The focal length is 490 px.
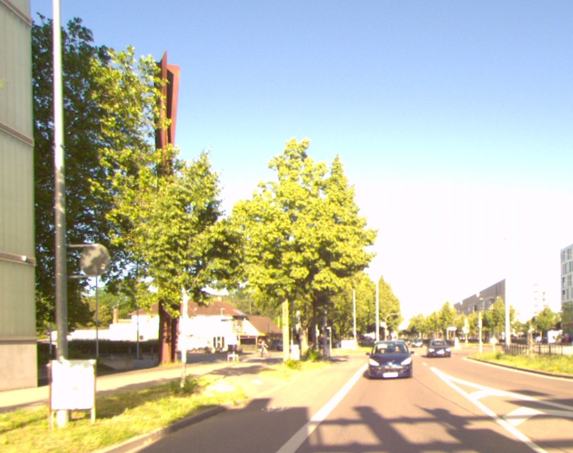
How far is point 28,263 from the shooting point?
16592 mm

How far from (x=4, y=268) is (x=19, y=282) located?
0.60 meters

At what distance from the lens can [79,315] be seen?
23.2 meters

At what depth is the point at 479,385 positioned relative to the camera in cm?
1458

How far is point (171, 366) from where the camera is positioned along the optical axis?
28468mm

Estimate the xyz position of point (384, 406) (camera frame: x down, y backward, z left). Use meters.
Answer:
(4.36, -11.25, -2.42)

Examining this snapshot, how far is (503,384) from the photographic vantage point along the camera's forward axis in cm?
1461

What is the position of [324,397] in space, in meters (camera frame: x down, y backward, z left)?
(5.02, -13.98, -1.14)

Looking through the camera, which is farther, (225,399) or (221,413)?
(225,399)

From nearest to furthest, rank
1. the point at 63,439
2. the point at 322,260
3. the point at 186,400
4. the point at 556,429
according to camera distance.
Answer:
the point at 556,429, the point at 63,439, the point at 186,400, the point at 322,260

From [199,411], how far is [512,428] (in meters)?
7.07

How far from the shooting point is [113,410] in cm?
1163

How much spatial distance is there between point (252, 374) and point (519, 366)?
41.0 ft

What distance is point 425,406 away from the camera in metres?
10.7

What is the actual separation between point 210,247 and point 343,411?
5.89m

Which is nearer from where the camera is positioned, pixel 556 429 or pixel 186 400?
pixel 556 429

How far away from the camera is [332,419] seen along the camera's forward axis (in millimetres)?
9707

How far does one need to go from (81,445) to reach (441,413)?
6725mm

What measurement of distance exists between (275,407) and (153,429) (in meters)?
4.19

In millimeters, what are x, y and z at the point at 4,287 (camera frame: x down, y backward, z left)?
(1928, -15720, 7638)

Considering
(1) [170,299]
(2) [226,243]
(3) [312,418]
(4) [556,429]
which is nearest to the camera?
(4) [556,429]

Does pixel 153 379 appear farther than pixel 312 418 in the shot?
Yes

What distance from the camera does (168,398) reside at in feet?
46.3
